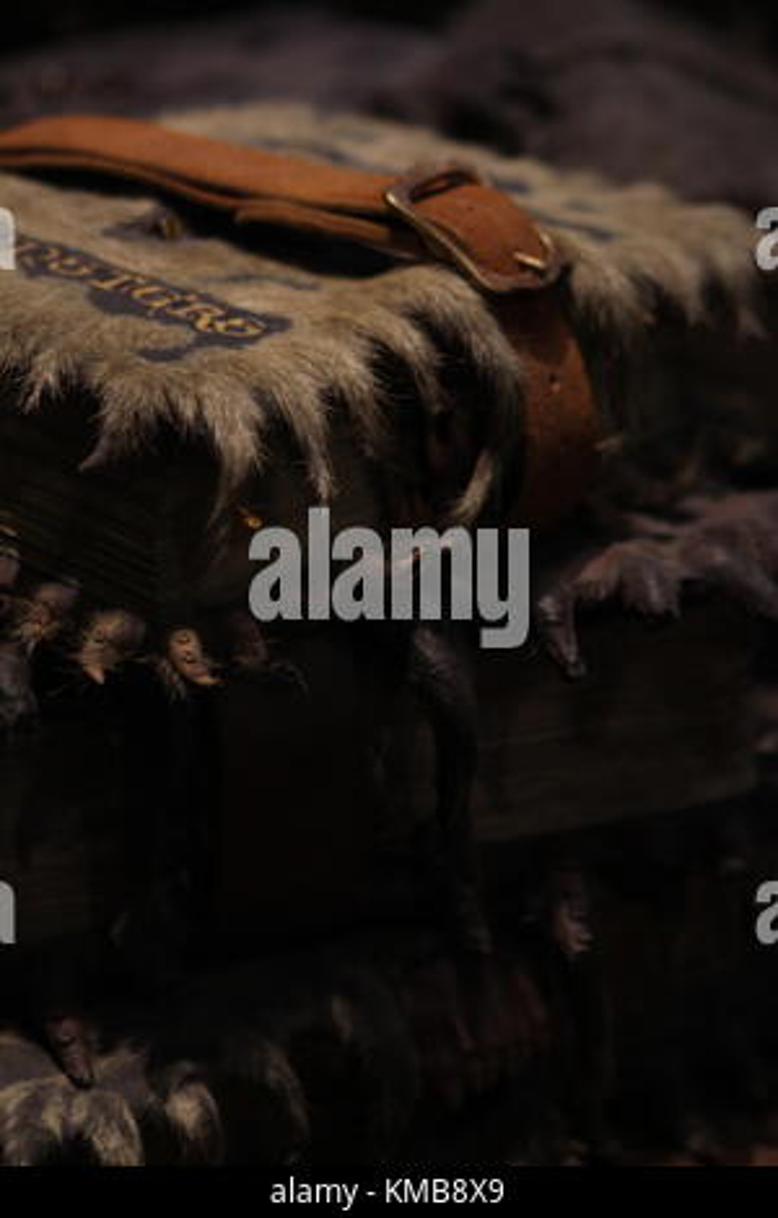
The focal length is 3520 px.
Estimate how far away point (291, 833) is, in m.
0.917
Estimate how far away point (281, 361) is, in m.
0.892
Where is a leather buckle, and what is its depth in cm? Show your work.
Position in the image: (452, 244)
Edges: (398, 180), (548, 286)
Apparent size = sqrt((548 - 398)^2 + (286 - 180)^2) = 184 px
Actual size: about 5.0 cm
Depth = focal length * actual size / apparent size = 3520 * 5.0 / 184 = 95.7 cm
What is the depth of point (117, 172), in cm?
103.7
